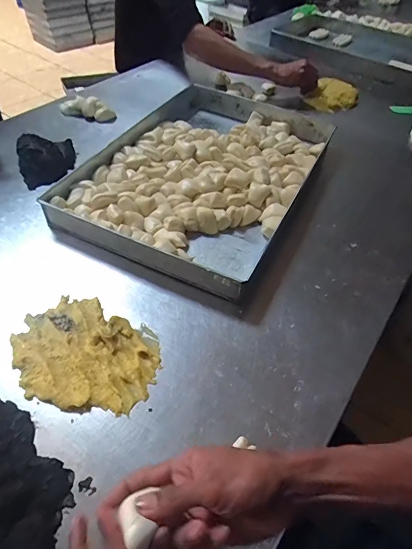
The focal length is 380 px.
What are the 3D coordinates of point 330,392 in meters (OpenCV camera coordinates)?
(0.174, 0.166, 0.535)

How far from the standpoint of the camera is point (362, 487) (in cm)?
32.7

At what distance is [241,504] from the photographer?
301mm

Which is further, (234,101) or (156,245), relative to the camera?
(234,101)

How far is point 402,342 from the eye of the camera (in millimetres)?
1525

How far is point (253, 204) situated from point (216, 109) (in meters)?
0.45

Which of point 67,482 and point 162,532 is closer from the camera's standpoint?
point 162,532

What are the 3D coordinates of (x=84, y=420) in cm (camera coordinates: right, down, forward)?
(-15.3, 18.4, 48.1)

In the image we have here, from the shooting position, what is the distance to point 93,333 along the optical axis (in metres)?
0.55

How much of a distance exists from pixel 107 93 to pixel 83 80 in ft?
5.07

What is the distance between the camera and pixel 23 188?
31.74 inches

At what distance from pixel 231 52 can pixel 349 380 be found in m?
0.97

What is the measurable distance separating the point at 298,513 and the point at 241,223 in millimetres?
529

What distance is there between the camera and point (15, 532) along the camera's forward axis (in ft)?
1.27

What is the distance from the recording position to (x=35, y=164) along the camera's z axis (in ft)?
2.66

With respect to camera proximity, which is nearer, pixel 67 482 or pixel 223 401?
pixel 67 482

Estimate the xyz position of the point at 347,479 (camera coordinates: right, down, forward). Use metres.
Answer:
(0.121, 0.175, 0.327)

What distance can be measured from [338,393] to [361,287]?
0.694ft

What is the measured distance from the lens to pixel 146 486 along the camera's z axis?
1.093 feet

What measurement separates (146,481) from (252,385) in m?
0.23

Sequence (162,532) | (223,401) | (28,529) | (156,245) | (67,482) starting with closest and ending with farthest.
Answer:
(162,532)
(28,529)
(67,482)
(223,401)
(156,245)

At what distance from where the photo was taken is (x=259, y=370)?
547 mm

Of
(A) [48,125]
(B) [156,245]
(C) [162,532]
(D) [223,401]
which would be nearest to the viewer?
(C) [162,532]
